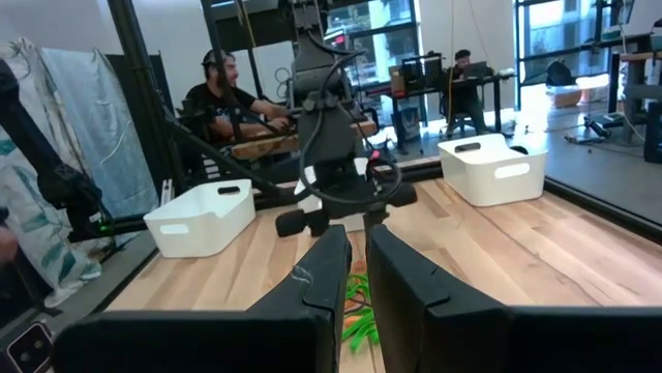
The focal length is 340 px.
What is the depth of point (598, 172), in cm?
249.6
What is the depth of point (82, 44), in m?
2.859
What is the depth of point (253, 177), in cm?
77.1
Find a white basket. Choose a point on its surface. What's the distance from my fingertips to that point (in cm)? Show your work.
Where the fingertips would meet: at (362, 244), depth ≈ 10.9 cm
White basket: at (199, 222), depth ≈ 56.7 cm
Forward = object depth - fingertip depth = 56.7 - 10.9 = 45.8 cm
Right of the fingertips ≈ -23.1 cm
Down from the fingertips ≈ 4.0 cm
Total distance = √(forward² + right² + down²) = √(45.8² + (-23.1)² + 4.0²) = 51.5 cm
